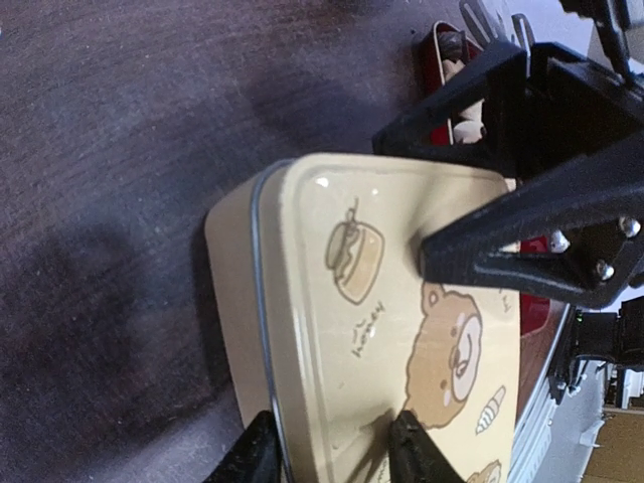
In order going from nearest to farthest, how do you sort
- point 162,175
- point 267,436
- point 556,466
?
point 267,436 < point 162,175 < point 556,466

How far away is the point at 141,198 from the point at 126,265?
24mm

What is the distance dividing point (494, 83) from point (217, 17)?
0.413 ft

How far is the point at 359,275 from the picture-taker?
0.277ft

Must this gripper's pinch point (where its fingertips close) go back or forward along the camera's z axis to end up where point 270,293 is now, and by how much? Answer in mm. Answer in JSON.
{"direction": "back", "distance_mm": 18}

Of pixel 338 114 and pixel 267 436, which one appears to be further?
pixel 338 114

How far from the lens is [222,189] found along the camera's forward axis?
4.96 inches

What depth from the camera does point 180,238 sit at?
4.54 inches

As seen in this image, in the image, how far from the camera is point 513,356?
0.135 metres

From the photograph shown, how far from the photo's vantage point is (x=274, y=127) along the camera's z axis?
0.141 m

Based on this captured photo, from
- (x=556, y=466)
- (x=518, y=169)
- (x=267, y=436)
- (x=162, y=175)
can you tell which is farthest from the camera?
(x=556, y=466)

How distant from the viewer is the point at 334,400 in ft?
0.258

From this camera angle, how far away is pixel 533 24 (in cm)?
36.5

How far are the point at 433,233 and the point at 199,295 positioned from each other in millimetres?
84

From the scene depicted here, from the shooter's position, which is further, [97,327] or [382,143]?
[382,143]

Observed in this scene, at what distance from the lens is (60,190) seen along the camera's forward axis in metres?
0.090

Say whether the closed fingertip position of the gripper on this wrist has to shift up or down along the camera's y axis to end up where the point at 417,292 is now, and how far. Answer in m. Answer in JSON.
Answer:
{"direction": "up", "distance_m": 0.041}

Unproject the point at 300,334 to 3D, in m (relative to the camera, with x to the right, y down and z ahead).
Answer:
(-0.007, 0.018, 0.074)

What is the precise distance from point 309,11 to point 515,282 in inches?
6.75

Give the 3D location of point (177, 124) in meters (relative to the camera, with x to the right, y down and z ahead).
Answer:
(-0.059, -0.049, 0.116)

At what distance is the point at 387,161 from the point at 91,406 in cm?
12.7

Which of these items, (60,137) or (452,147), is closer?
(60,137)

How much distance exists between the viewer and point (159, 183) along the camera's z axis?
0.366ft

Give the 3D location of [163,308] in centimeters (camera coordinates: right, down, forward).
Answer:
(-5.9, 2.0, 11.0)

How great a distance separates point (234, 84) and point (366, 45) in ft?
0.319

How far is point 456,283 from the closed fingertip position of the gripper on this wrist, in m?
0.057

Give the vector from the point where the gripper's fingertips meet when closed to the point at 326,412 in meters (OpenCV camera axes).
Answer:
(-0.002, -0.014, -0.016)
